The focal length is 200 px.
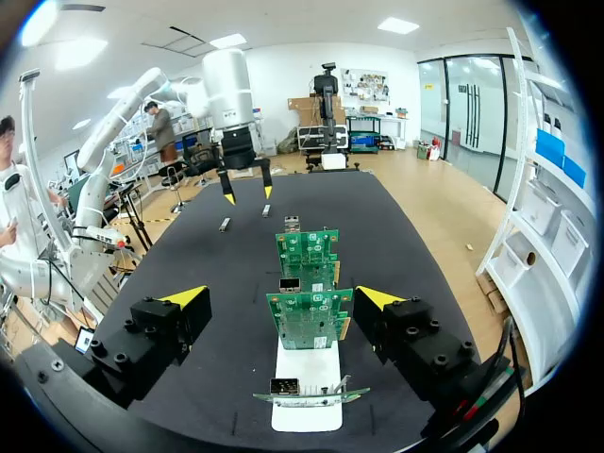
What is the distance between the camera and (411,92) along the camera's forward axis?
3.062 meters

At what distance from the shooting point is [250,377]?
19.2 cm

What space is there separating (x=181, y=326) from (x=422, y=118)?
16.606ft

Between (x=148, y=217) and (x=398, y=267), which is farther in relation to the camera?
(x=148, y=217)

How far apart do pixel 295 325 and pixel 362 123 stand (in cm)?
417.0

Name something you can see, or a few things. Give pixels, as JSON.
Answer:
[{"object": "white holder", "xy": [308, 419]}]

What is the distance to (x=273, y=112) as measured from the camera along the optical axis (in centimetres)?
346.0

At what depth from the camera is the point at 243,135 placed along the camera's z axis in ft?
1.320

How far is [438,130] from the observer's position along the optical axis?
2.998 meters

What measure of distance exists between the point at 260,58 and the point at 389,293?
13.587 ft

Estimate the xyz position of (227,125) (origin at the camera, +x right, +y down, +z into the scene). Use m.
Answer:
(-0.132, -0.201, 0.377)

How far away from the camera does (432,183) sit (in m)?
2.179

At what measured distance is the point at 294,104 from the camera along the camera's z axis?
306.6 cm

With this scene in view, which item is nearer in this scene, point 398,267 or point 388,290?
point 388,290

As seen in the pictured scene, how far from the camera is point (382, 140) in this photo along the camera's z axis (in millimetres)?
3492

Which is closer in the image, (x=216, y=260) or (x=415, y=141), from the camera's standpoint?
(x=216, y=260)

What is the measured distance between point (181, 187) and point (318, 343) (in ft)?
11.736

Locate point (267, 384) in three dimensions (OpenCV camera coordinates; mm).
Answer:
(-28, 203, 184)
